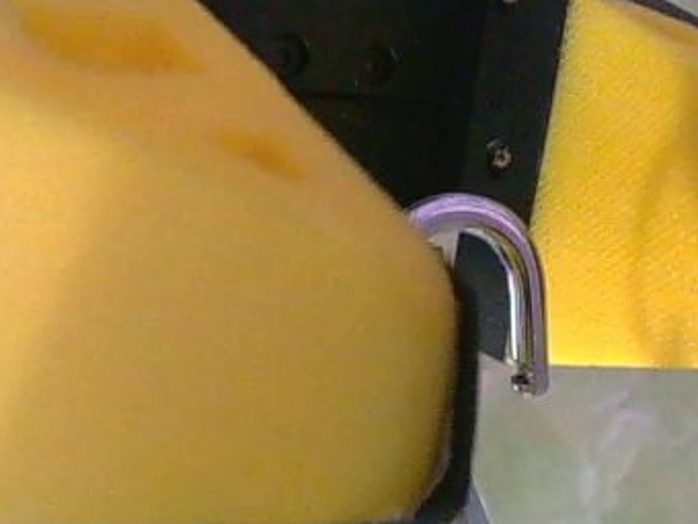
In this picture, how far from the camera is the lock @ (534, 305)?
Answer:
Approximately 0.105 metres.
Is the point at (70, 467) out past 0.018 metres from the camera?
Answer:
Yes.
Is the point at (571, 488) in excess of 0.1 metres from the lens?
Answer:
Yes.
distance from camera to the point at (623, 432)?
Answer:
Approximately 0.331 metres.
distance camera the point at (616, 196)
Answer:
Approximately 0.111 metres.
